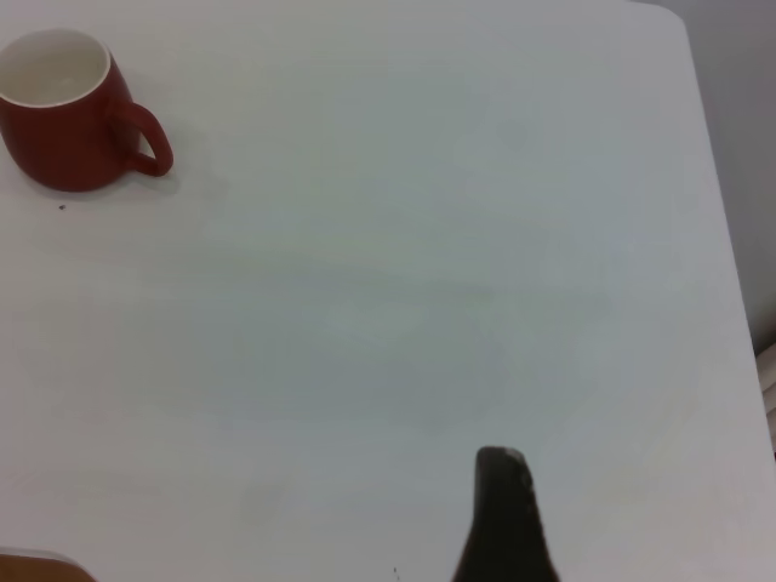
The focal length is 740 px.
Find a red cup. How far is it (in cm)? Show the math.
Position in the image: (70, 121)
Opposite edges: (64, 29), (95, 188)
Size in the image = √((95 - 64)² + (188 - 29)²) = 162 px
Real size ≈ 10.7 cm
Distance = focal length × real size / size in the image = 740 × 10.7 / 162 = 48.9 cm
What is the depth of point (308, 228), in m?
0.544
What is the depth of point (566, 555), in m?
0.441
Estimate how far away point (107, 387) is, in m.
0.471
